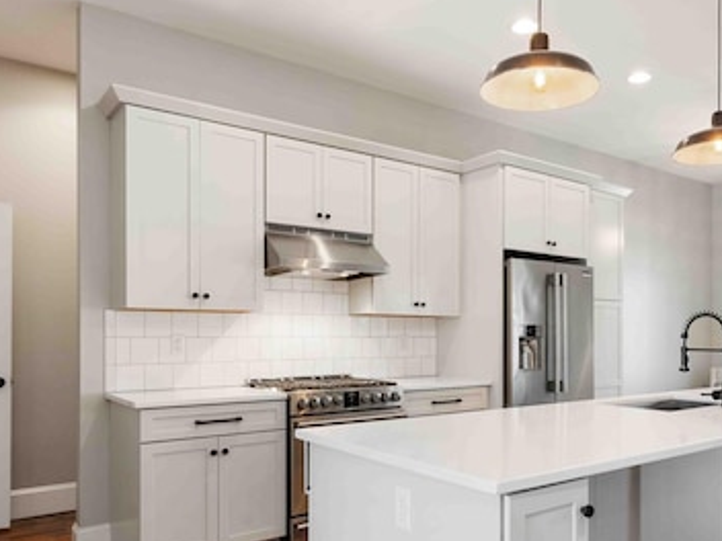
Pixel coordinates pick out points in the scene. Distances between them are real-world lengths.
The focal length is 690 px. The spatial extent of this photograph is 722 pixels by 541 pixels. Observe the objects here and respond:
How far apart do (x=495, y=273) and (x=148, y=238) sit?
2246 millimetres

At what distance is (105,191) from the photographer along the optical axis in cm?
407

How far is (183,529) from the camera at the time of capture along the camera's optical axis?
3490mm

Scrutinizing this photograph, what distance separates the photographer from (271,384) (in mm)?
4211

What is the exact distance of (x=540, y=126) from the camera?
582cm

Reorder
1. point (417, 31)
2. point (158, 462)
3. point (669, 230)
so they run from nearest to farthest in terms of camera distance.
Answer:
1. point (158, 462)
2. point (417, 31)
3. point (669, 230)

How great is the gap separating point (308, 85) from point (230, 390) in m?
2.10

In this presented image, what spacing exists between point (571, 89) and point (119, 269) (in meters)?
2.57

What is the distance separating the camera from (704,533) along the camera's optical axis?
2550 millimetres

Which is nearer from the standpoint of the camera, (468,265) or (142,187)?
(142,187)

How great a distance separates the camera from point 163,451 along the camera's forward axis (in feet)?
11.4

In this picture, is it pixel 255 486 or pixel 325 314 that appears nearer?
pixel 255 486

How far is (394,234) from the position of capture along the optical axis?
4.67 metres

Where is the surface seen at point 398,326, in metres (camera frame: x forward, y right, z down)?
(5.05, 0.29, 0.42)

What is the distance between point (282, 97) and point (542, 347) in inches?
96.2

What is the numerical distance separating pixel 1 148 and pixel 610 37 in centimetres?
395

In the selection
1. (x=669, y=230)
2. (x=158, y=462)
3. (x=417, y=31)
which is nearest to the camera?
(x=158, y=462)

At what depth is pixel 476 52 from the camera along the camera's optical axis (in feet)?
14.2

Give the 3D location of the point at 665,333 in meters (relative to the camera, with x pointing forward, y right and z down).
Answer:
(6.97, 3.25, 0.66)

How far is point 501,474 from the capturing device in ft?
5.40

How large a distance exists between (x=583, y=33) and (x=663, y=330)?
412cm

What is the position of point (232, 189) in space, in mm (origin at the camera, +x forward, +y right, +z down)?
(4073, -711, -457)

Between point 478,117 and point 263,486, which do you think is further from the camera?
point 478,117
